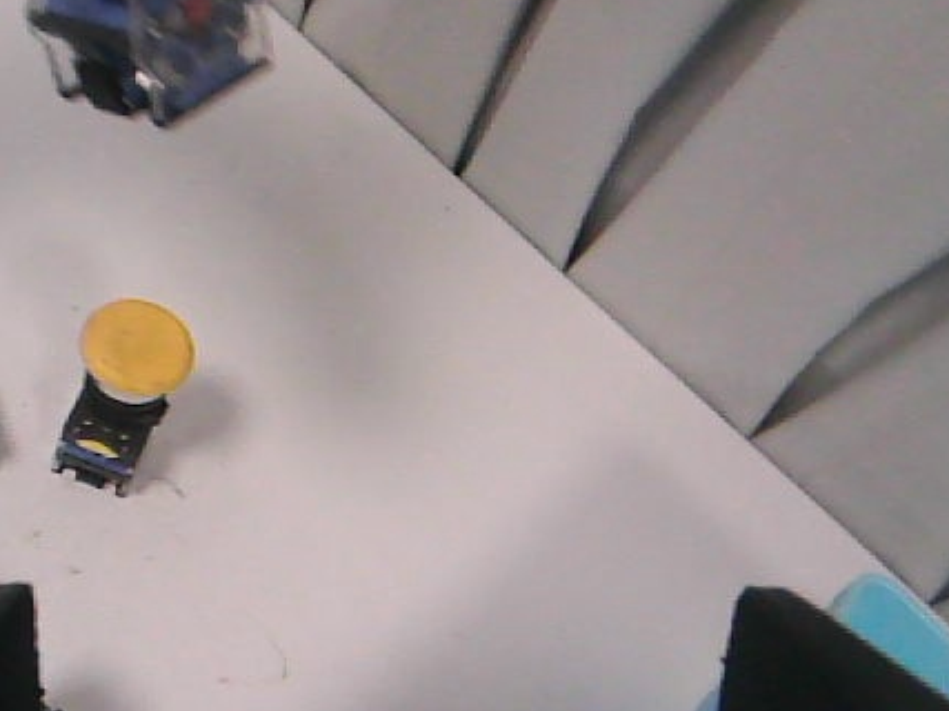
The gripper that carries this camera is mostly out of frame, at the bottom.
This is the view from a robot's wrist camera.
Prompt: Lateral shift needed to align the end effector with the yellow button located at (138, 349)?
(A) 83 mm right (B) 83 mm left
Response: (B)

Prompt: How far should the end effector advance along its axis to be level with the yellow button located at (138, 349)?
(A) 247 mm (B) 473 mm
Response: (A)

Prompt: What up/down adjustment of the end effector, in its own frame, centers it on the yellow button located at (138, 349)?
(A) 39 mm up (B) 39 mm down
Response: (B)

